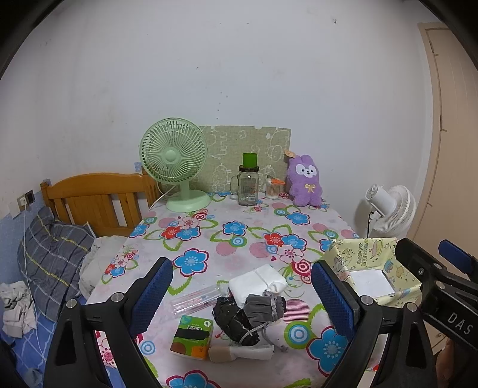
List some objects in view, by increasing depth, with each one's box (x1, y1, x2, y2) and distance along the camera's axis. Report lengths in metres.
green box: [170, 315, 213, 360], 0.217 m
black plastic bag: [212, 296, 259, 346], 0.242 m
clear plastic case: [169, 283, 229, 318], 0.288 m
white tissue pack: [228, 264, 287, 308], 0.294 m
yellow storage box: [322, 238, 421, 307], 0.329 m
green desk fan: [140, 118, 211, 212], 0.489 m
white fan: [365, 184, 416, 237], 0.646 m
glass jar: [230, 165, 259, 206], 0.657 m
purple plush toy: [287, 155, 323, 207], 0.679 m
cotton swab container: [266, 176, 285, 199], 0.712 m

